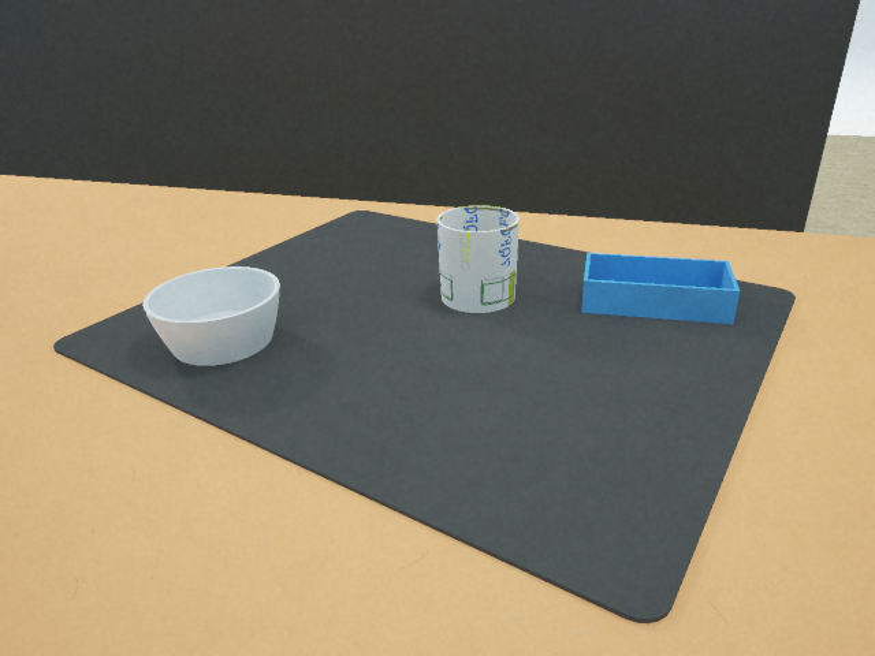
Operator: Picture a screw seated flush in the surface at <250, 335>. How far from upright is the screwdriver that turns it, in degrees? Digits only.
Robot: 73
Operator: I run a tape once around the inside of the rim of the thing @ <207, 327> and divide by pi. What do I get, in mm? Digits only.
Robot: 69
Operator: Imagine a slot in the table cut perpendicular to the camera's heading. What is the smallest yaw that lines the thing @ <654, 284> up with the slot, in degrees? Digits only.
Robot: 14
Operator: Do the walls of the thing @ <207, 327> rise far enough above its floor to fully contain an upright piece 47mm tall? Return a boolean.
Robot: False
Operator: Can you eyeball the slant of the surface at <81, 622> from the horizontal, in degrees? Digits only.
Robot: 0
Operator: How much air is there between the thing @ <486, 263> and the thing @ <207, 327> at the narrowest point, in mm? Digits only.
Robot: 99
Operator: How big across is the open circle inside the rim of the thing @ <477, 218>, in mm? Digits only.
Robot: 47
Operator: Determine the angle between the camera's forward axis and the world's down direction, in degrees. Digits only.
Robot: 62
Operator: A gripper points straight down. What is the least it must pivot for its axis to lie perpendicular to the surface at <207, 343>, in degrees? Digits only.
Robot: 74
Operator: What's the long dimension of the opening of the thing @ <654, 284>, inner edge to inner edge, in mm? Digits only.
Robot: 82
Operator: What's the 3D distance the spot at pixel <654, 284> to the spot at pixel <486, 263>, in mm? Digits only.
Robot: 99
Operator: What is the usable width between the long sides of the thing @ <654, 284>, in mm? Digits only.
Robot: 41
